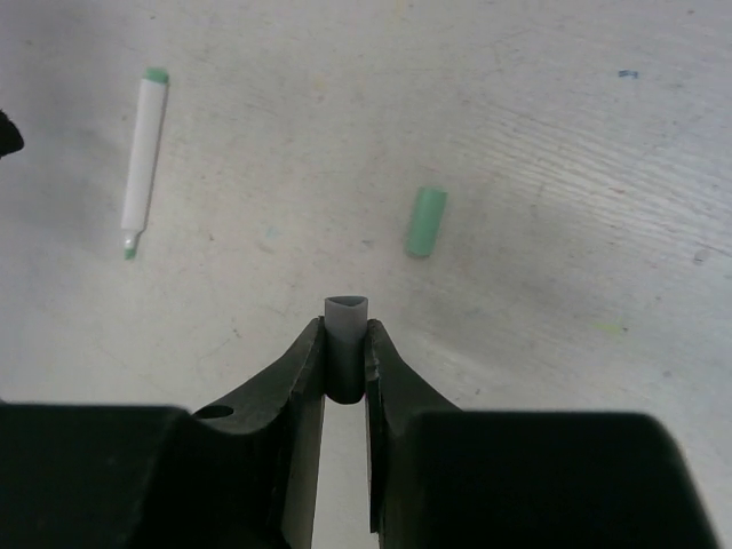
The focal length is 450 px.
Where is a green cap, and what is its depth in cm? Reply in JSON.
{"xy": [430, 200], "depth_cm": 20.0}
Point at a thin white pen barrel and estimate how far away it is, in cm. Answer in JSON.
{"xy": [151, 103], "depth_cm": 25.2}
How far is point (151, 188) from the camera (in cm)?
26.9
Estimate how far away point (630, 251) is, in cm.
18.2
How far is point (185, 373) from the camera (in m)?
0.28
